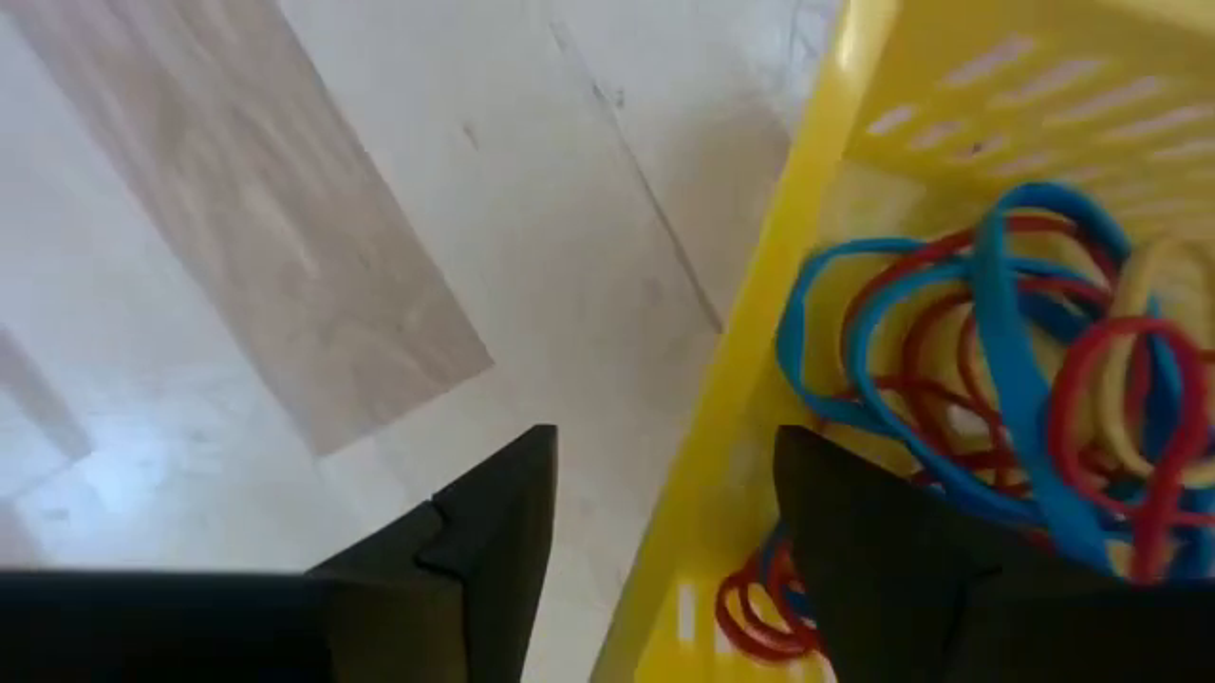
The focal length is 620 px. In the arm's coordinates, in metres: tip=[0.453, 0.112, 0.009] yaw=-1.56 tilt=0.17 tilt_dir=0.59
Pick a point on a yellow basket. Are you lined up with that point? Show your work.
Yellow basket: pixel (984, 95)
Where the gripper would land: (668, 415)
Gap right in the picture: about 0.048 m
Gap up in the picture: about 0.058 m
Picture right, in the arm's axes = (cos(yaw), sin(yaw)) = (cos(-1.56), sin(-1.56)) = (0.011, -1.000)
Picture up, in the arm's axes = (-sin(yaw), cos(yaw)) = (1.000, 0.011)
Move = gap right * picture right + gap up * picture up = 0.048 * (0.011, -1.000) + 0.058 * (1.000, 0.011) = (0.059, -0.047) m
New position = tip + move = (0.453, 0.112) + (0.059, -0.047) = (0.512, 0.065) m
Distance to move = sqrt(0.059^2 + (-0.047)^2) = 0.075 m
Lined up (within 0.02 m)? 0.075 >= 0.02, so no
